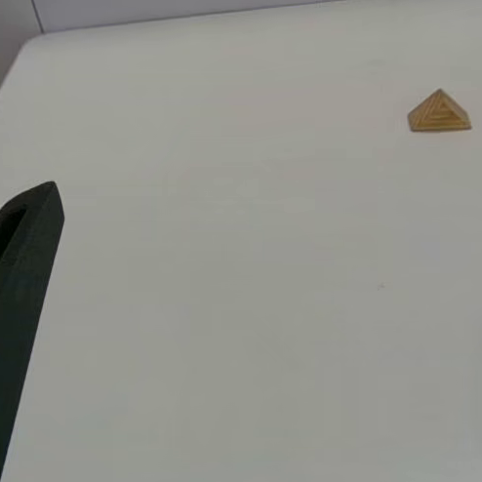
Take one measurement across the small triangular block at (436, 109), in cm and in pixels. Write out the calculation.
True span ≈ 4.0 cm
Edges: (410, 111), (462, 109)
Span in pixels = sqrt((462 - 410)^2 + (111 - 109)^2) = 52 px
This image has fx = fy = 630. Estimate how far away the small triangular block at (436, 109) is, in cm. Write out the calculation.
Distance = focal length * true span / span in pixels = 630 * 4.0 / 52 = 48.5 cm
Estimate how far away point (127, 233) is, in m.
0.438
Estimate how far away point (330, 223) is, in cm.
42.8
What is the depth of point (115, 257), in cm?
42.1
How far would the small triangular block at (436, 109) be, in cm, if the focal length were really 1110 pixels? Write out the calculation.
Distance = focal length * true span / span in pixels = 1110 * 4.0 / 52 = 85.4 cm
